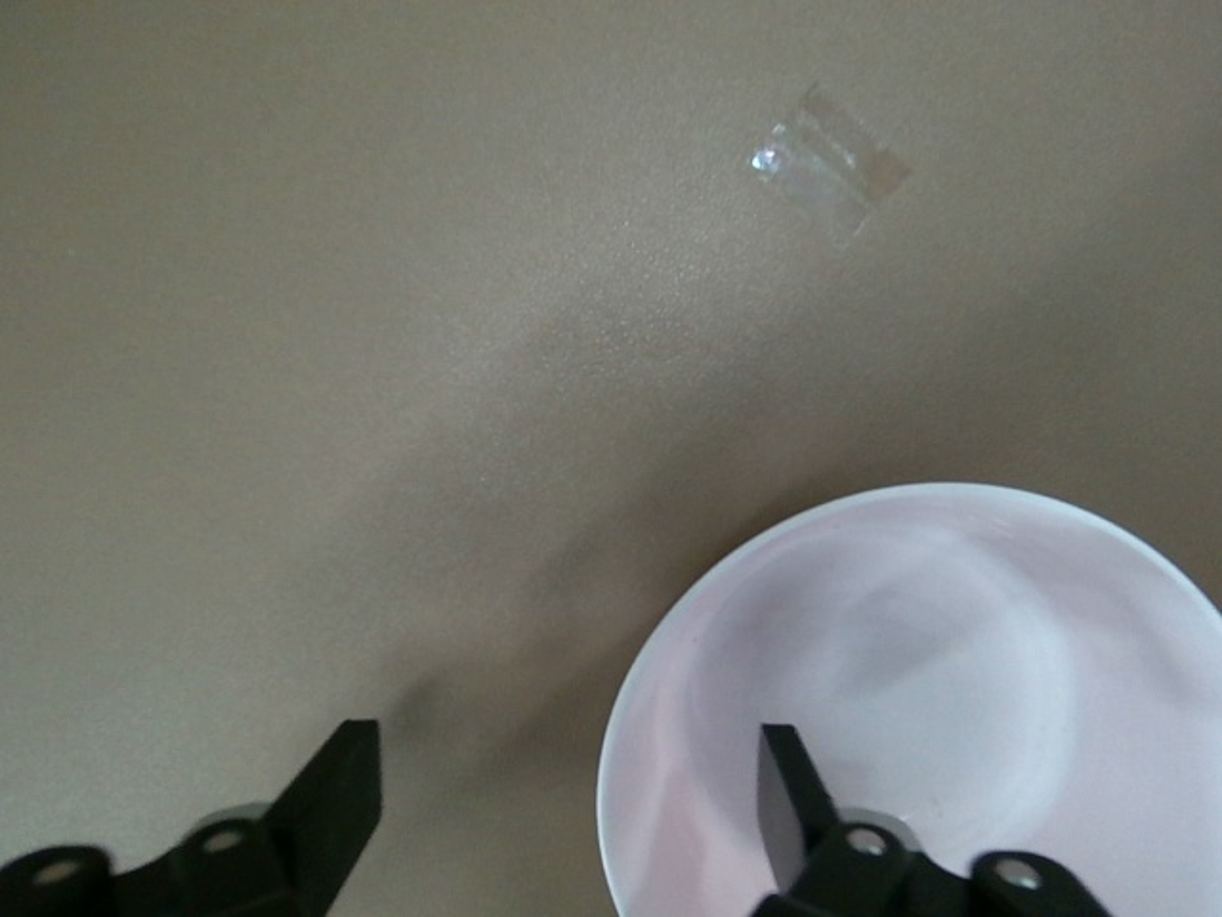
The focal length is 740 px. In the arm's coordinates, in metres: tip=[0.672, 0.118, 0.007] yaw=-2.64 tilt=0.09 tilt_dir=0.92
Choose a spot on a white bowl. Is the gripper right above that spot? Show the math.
White bowl: at (990, 663)
Spot straight below the gripper: (579, 716)
Gap right in the picture ≈ 0.096 m
Gap up in the picture ≈ 0.013 m
Picture right, in the arm's axes = (cos(yaw), sin(yaw)) = (cos(-2.64), sin(-2.64)) = (-0.877, -0.481)
Picture up, in the arm's axes = (-sin(yaw), cos(yaw)) = (0.481, -0.877)
Move = gap right × picture right + gap up × picture up = 0.096 × (-0.877, -0.481) + 0.013 × (0.481, -0.877) = (-0.078, -0.058) m
New position = tip + move = (0.672, 0.118) + (-0.078, -0.058) = (0.594, 0.060) m
Length of the move = √((-0.078)² + (-0.058)²) = 0.097 m
Lined up (within 0.02 m)? 0.097 ≥ 0.02, so no
